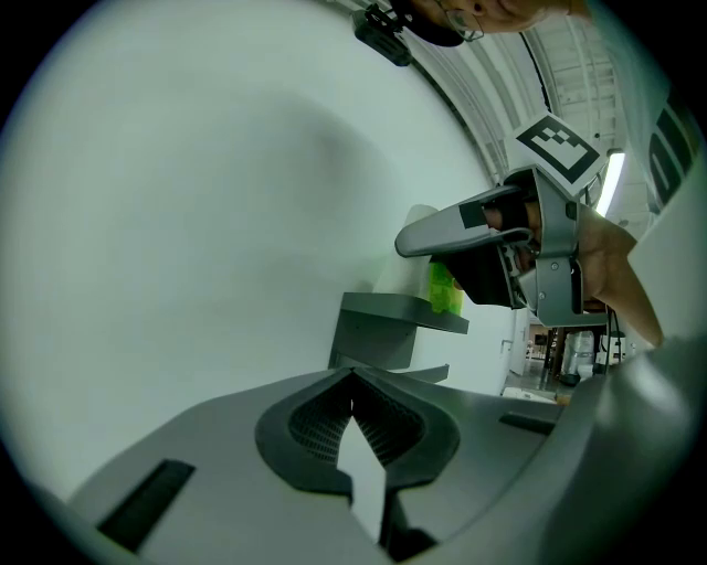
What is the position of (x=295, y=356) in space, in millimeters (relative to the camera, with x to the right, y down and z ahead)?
(-63, 78, 165)

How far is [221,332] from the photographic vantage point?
0.410 ft

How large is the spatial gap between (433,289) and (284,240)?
182 mm

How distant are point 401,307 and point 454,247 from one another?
0.205 feet

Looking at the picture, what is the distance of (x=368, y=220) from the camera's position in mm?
236

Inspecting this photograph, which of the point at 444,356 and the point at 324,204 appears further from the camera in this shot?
the point at 444,356

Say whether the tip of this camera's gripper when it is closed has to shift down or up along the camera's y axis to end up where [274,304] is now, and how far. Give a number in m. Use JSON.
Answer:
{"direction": "up", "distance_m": 0.034}

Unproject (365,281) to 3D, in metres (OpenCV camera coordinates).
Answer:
(0.015, -0.003, 0.226)

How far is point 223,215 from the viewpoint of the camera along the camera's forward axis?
12.9cm

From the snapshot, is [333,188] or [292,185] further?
[333,188]

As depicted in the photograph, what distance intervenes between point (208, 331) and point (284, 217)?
0.14 m

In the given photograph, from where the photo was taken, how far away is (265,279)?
153 millimetres

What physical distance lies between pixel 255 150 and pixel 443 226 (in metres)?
0.21

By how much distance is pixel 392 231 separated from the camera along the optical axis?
10.44 inches

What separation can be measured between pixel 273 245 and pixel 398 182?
0.26 meters

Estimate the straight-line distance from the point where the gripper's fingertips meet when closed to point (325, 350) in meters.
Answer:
0.09

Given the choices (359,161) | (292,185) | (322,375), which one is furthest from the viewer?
(359,161)

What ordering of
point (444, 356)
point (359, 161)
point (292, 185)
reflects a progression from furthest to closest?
point (444, 356) > point (359, 161) > point (292, 185)

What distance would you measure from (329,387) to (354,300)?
113 mm

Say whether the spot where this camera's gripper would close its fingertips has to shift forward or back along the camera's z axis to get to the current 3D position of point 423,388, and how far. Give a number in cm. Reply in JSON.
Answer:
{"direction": "back", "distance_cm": 3.3}

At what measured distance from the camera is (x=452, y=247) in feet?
0.36

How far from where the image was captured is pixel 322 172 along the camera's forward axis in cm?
19.4

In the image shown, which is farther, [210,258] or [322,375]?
[210,258]

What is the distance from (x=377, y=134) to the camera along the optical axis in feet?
0.88

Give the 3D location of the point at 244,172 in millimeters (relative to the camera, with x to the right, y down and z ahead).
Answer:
(-116, -119, 139)

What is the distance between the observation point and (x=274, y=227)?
0.523 feet

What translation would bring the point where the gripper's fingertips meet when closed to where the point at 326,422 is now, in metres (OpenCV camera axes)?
(-0.023, 0.024, -0.033)
